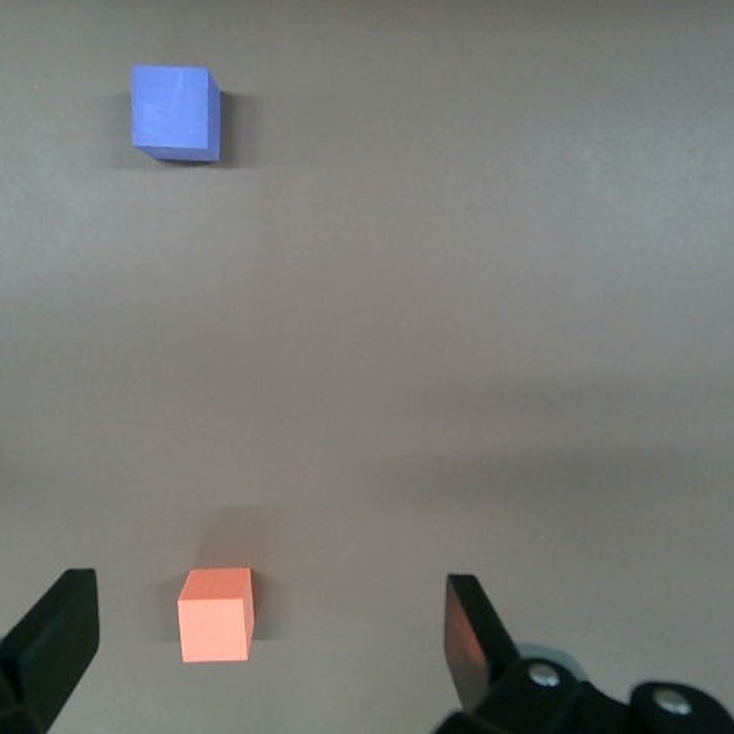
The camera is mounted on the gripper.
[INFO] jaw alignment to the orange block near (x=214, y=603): left: 7.8 centimetres; down: 19.5 centimetres
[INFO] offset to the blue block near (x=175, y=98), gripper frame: left: 9.5 centimetres; up: 23.4 centimetres; forward: 32.3 centimetres
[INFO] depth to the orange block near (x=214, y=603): 53.7 centimetres
